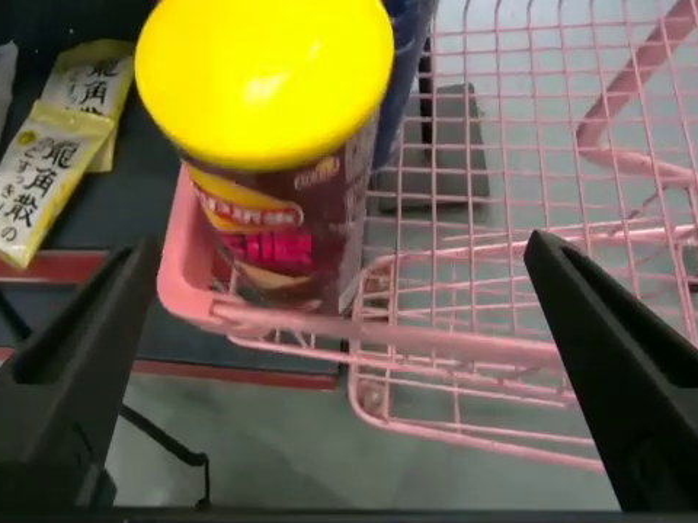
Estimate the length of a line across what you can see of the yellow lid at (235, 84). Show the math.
True size ≈ 6.1 cm
Edges: (137, 84), (386, 84)
Apparent size = 386 - 137 = 249 px
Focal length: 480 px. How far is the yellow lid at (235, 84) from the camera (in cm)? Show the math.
Depth = focal length · true size / apparent size = 480 · 6.1 / 249 = 11.8 cm
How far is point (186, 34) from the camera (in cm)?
11.7
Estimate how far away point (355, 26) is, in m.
0.113
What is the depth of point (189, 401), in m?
0.954
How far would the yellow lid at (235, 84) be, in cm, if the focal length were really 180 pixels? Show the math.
Depth = focal length · true size / apparent size = 180 · 6.1 / 249 = 4.4 cm
